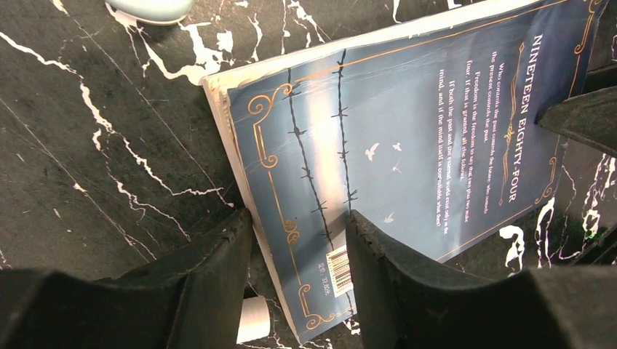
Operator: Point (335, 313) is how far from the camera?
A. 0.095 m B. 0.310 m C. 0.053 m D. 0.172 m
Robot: D.
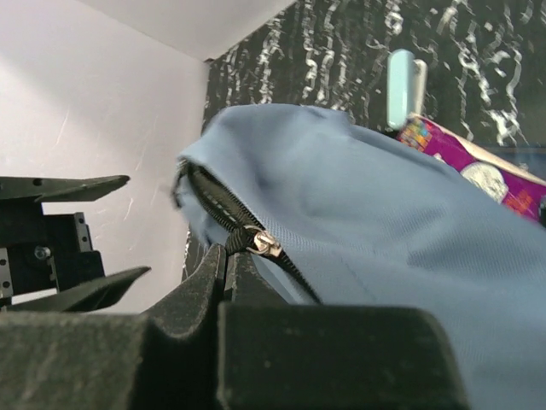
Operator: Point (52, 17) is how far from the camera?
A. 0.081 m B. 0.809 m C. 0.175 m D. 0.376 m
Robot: B.
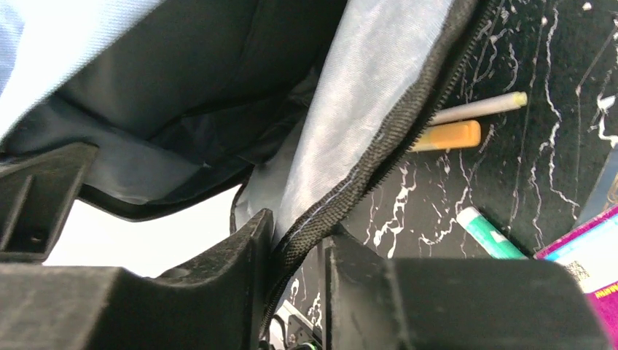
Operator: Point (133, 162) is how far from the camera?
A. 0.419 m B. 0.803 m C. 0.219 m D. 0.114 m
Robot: C.
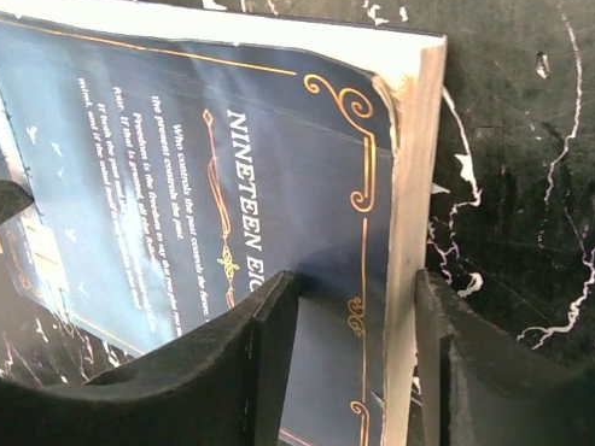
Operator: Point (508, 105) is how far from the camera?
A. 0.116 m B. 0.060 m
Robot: A.
